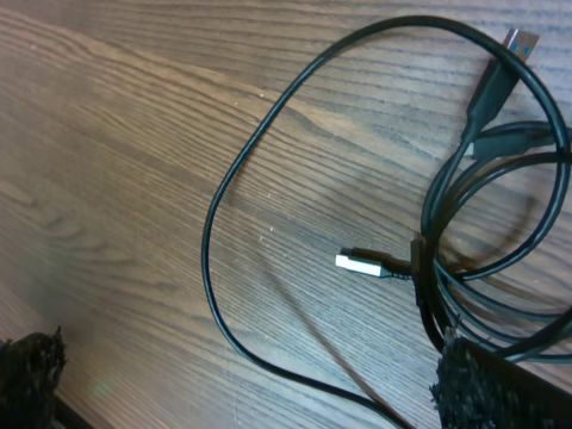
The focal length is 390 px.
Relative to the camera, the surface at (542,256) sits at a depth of 20.4 centimetres.
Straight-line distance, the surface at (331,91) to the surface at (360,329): 14.8 centimetres.
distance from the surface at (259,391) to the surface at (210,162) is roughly 17.4 centimetres
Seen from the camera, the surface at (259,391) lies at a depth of 28.9 centimetres.
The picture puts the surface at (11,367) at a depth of 7.1 centimetres.
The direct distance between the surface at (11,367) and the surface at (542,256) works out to 22.6 centimetres.
